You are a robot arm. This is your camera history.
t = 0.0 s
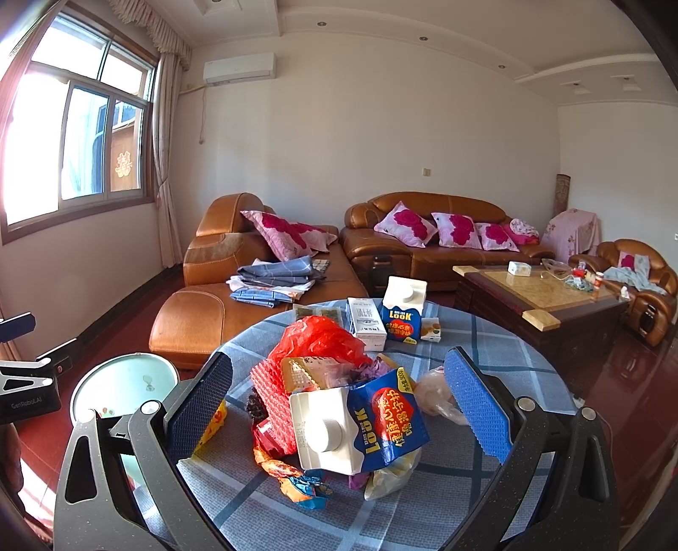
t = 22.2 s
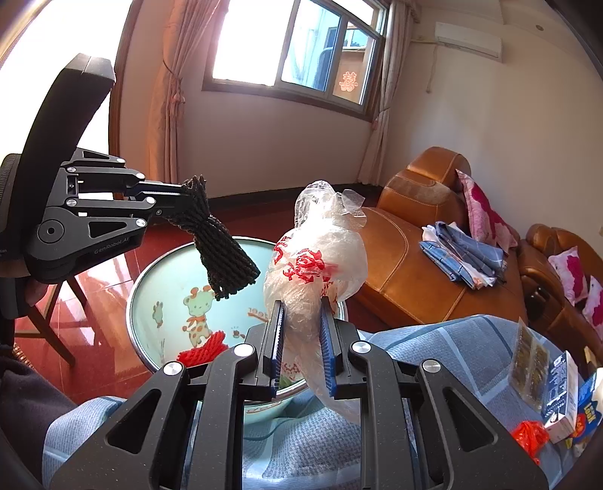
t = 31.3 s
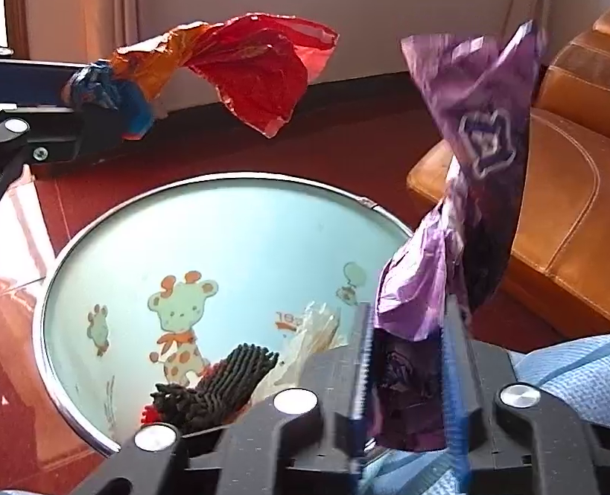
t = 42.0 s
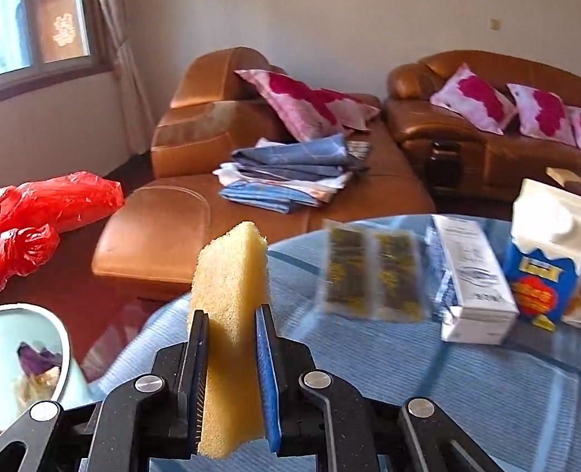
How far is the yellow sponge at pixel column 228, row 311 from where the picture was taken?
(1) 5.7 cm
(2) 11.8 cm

(2)

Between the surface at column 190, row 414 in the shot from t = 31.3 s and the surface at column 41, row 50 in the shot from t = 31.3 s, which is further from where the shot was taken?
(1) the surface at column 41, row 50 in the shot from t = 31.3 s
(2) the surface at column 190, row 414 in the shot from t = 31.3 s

(1)

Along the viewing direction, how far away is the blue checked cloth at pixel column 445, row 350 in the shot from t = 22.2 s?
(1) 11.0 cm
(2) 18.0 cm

(2)

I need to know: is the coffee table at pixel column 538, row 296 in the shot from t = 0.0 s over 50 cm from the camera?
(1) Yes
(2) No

(1)

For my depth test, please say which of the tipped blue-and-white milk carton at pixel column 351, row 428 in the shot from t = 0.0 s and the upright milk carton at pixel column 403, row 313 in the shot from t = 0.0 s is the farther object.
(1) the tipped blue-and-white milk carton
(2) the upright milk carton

(2)

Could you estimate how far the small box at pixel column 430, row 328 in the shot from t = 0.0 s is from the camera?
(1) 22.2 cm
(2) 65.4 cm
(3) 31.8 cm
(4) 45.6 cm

(4)

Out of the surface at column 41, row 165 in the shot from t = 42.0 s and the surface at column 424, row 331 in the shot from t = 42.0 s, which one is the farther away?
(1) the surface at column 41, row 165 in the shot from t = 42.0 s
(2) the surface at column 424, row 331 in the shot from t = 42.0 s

(1)

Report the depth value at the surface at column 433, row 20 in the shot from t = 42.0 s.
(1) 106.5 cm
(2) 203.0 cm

(2)

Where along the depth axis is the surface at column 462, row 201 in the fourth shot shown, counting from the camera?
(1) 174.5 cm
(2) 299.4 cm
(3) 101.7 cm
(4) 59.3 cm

(1)

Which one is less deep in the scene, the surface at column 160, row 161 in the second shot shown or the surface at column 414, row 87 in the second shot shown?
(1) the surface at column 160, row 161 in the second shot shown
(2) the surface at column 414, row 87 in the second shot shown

(1)

